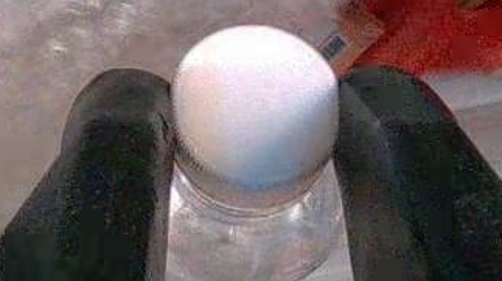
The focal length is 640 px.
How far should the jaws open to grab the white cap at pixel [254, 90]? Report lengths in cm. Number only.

2.4

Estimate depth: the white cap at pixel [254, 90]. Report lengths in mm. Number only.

93

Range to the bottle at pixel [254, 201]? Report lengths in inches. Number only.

3.6

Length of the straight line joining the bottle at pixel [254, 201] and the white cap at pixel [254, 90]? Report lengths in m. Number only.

0.016

